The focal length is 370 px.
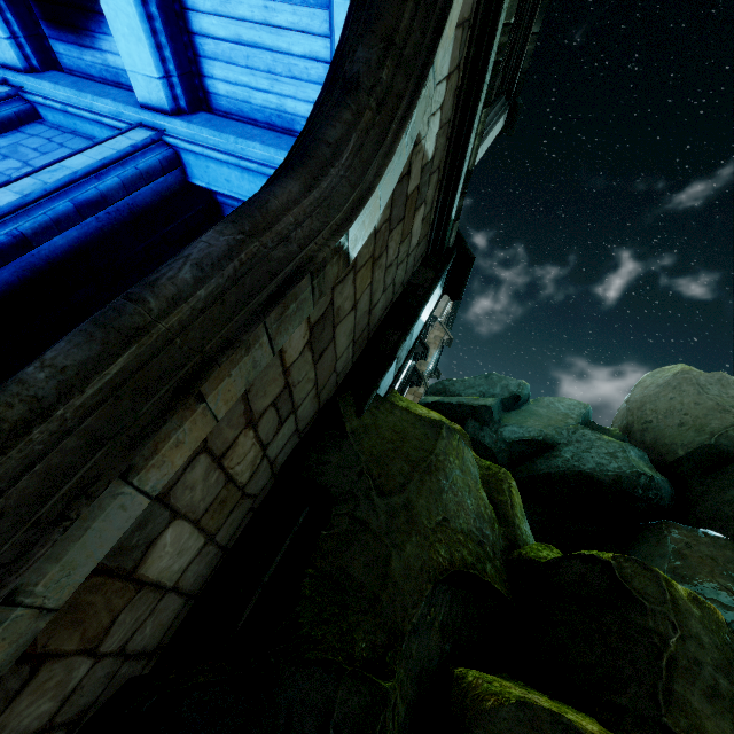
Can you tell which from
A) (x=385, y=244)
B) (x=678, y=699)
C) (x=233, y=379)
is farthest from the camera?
(x=385, y=244)

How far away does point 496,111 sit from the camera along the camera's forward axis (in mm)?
8391

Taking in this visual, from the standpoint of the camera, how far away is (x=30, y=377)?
4.02 feet

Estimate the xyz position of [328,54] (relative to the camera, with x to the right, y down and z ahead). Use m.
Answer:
(-0.44, -3.62, 4.25)

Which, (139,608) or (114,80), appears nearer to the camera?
(139,608)

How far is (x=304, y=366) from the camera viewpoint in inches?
106

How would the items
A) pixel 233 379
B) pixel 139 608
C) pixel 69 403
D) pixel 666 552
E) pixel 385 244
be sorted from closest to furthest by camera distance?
pixel 69 403 → pixel 233 379 → pixel 139 608 → pixel 385 244 → pixel 666 552

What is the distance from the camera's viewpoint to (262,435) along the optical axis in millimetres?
2498

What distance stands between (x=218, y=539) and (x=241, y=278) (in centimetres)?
183

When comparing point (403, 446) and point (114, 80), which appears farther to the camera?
point (114, 80)

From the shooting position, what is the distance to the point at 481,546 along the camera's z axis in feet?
11.1

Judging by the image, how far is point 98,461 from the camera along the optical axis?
4.16ft

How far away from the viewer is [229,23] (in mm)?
4496

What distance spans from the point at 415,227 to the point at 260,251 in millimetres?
2567

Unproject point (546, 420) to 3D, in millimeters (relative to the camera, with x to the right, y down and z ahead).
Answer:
(6690, 1988, 13680)

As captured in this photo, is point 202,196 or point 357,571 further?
point 202,196

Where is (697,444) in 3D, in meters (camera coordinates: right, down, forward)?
(9.61, 2.25, 10.66)

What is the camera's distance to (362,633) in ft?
6.86

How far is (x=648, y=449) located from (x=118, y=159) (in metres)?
15.4

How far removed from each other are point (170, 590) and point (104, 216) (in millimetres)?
4755

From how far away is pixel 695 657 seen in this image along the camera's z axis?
7.48 feet

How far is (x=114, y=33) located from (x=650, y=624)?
822cm

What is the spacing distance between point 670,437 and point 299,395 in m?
13.4
